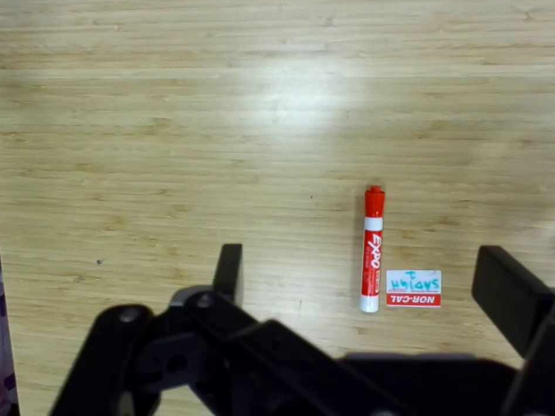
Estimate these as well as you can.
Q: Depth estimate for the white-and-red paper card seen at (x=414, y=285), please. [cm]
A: 41.6 centimeters
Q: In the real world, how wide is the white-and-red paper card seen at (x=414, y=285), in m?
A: 0.052 meters
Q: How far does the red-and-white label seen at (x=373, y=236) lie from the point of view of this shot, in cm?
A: 39.2 centimeters
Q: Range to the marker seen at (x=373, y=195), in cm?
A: 38.7 centimeters
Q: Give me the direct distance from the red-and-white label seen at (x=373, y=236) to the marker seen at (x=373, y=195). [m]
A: 0.038 meters
